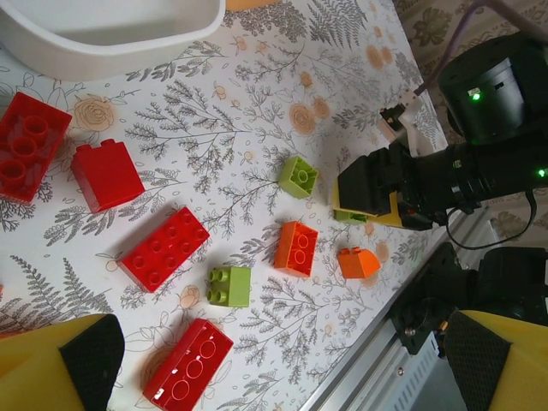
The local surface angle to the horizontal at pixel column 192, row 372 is 2°.
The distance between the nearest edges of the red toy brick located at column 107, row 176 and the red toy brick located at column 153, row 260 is 2.9 centimeters.
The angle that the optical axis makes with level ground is 51°.
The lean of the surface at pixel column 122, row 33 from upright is 89°.
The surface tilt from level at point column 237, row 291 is 2°.
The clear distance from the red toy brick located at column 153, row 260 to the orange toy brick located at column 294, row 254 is 8.0 centimeters.
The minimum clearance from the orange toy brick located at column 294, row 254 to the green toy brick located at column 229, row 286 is 4.5 centimeters.
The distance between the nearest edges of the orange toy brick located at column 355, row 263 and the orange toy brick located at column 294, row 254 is 5.3 centimeters.
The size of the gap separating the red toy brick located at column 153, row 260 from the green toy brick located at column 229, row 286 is 2.3 centimeters.
